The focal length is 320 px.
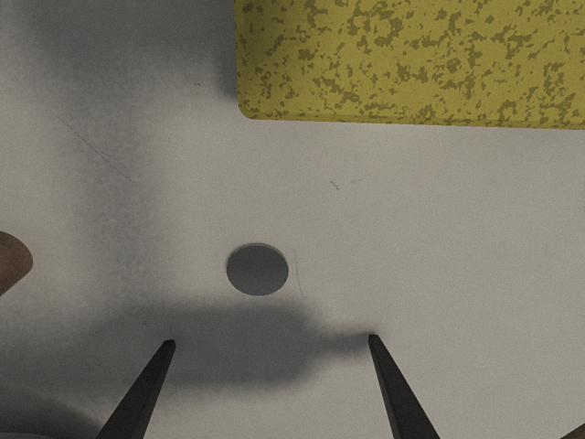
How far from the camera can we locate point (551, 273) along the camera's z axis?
5.07 inches

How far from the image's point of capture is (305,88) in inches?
2.70

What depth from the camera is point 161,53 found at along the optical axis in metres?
0.091

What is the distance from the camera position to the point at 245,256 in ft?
0.393

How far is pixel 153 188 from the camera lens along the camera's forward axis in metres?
0.109

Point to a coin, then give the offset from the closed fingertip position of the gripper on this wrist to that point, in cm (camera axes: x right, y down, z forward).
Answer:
(257, 269), offset (-0.4, -3.4, -1.9)

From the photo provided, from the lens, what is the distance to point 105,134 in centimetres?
10.1

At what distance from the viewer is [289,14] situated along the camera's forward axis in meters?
0.062

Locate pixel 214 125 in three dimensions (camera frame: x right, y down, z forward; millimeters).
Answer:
(-24, -29, 100)

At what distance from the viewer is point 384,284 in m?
0.130

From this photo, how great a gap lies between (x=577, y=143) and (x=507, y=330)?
0.271 feet

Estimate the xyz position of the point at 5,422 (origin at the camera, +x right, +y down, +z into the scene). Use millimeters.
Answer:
(-146, 103, 165)
